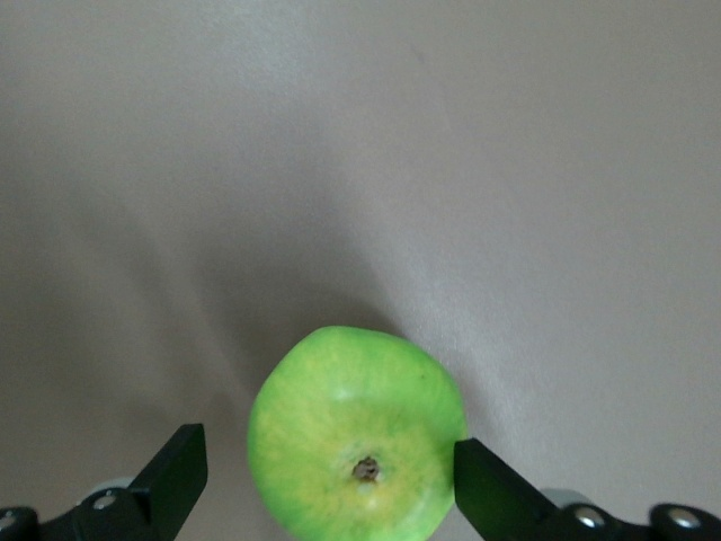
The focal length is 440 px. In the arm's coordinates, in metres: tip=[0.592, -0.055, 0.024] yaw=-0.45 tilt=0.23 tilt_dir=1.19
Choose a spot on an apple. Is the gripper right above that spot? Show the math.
Apple: at (356, 425)
Spot straight below the gripper: (334, 431)
Error right in the picture ~ 0.010 m
Error up in the picture ~ 0.010 m
Picture right, in the arm's axes = (cos(yaw), sin(yaw)) = (cos(-0.45), sin(-0.45)) = (0.900, -0.435)
Picture up, in the arm's axes = (-sin(yaw), cos(yaw)) = (0.435, 0.900)
Move = error right * picture right + error up * picture up = 0.010 * (0.900, -0.435) + 0.010 * (0.435, 0.900) = (0.013, 0.005) m
Target = tip + move = (0.592, -0.055) + (0.013, 0.005) = (0.605, -0.050) m
Distance to move = sqrt(0.013**2 + 0.005**2) = 0.014 m
Lined up (within 0.02 m)? 0.014 < 0.02, so yes
